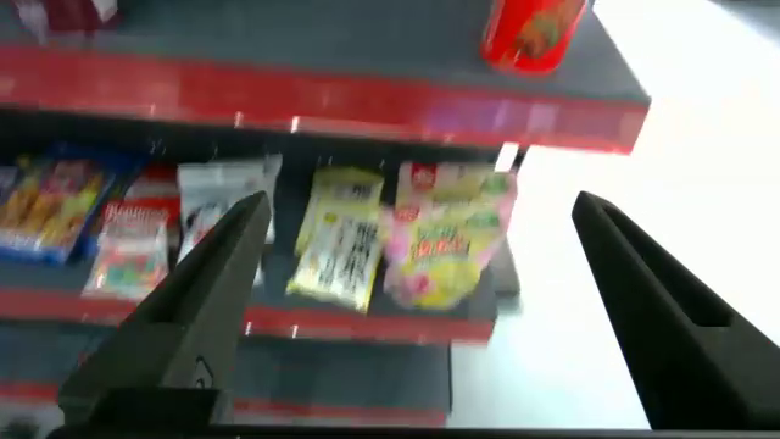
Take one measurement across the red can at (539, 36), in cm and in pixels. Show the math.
Real size: about 6.1 cm
Edge pixels: (484, 36), (572, 36)
Size in pixels = 572 - 484 = 88 px
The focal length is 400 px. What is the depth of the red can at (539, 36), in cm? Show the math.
Depth = focal length * real size / size in pixels = 400 * 6.1 / 88 = 27.7 cm
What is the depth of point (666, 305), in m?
0.084
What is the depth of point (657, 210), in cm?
146.2
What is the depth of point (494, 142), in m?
0.310
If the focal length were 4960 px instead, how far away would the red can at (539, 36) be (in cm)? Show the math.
Depth = focal length * real size / size in pixels = 4960 * 6.1 / 88 = 343.8 cm
